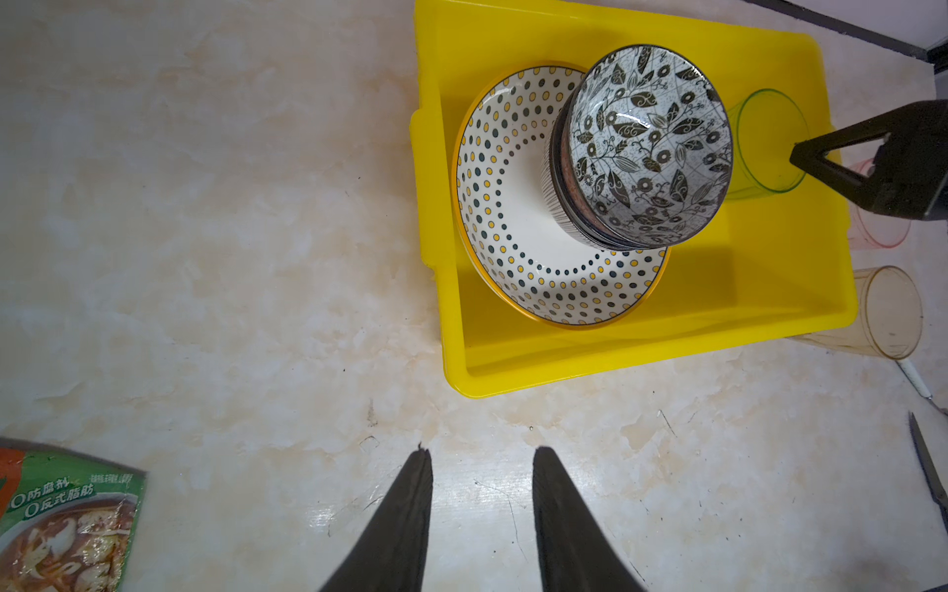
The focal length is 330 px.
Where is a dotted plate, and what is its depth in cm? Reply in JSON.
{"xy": [574, 284], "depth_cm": 28.9}
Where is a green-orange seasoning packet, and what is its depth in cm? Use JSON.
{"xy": [87, 556], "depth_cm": 21.7}
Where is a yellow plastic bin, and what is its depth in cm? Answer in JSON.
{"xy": [758, 280], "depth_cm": 35.6}
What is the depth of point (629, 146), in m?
0.254
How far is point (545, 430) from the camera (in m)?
0.313
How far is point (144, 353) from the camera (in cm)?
23.8
